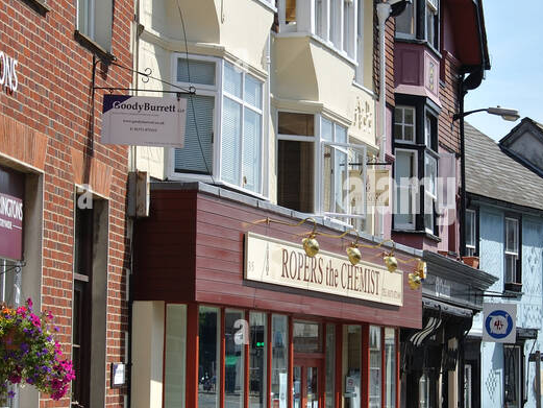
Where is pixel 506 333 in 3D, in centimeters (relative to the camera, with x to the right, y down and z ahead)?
(365, 201, 2003)

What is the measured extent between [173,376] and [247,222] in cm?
205

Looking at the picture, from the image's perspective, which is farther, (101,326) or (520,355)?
(520,355)

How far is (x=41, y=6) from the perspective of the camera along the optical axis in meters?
11.8

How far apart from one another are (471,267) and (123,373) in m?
14.8

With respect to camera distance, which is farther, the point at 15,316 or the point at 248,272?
the point at 248,272

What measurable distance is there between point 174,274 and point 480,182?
58.8ft

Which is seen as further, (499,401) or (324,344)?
(499,401)

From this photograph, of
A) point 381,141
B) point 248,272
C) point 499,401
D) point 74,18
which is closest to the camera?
point 74,18

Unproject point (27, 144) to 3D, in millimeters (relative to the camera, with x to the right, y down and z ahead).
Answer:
(-2092, -508, 11533)

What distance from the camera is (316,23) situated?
64.4 ft

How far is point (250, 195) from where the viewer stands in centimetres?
1629

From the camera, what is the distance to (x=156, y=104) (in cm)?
1290

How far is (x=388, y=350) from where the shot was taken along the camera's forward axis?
22.5m

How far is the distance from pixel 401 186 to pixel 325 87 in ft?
20.8

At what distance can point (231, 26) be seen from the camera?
1627cm

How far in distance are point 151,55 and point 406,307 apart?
8.54 m

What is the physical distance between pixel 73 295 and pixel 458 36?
726 inches

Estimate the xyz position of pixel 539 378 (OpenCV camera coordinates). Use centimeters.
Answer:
(396, 258, 1899)

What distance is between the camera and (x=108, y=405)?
535 inches

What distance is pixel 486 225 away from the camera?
1223 inches

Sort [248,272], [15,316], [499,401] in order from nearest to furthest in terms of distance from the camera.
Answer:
1. [15,316]
2. [248,272]
3. [499,401]

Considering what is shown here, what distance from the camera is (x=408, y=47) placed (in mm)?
25365
